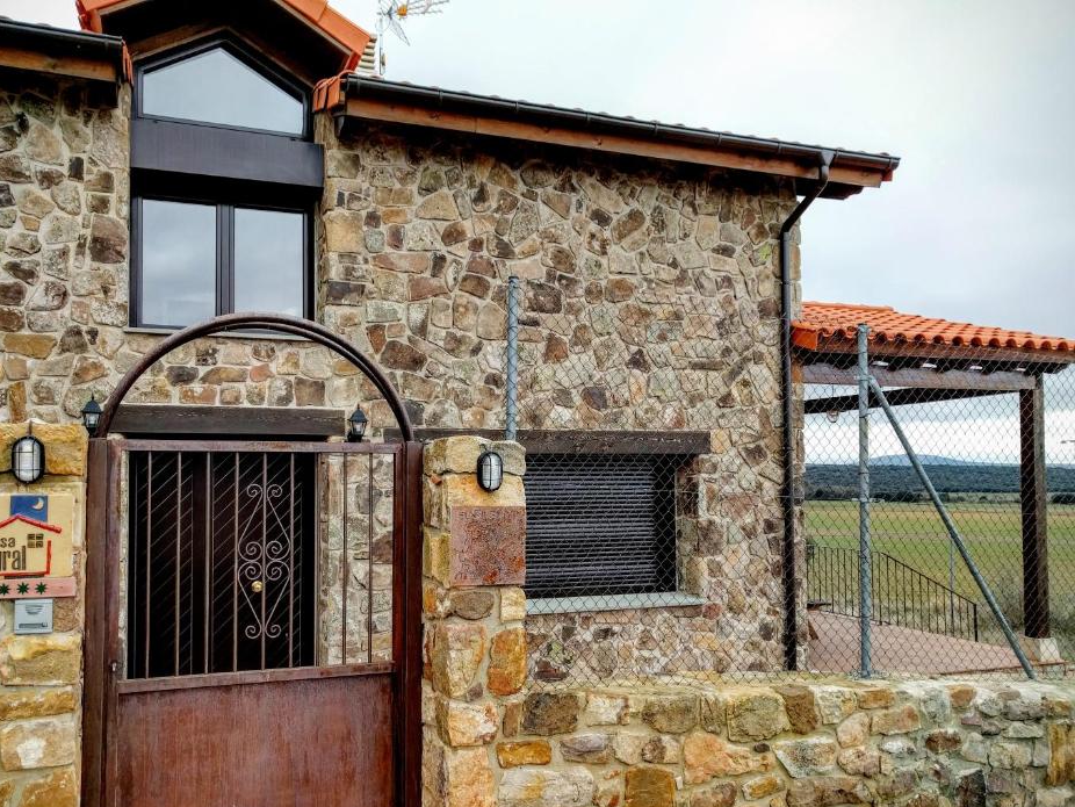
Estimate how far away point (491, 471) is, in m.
3.60
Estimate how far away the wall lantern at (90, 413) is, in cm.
569.9
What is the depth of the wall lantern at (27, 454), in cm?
313.5
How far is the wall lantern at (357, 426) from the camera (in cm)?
625.8
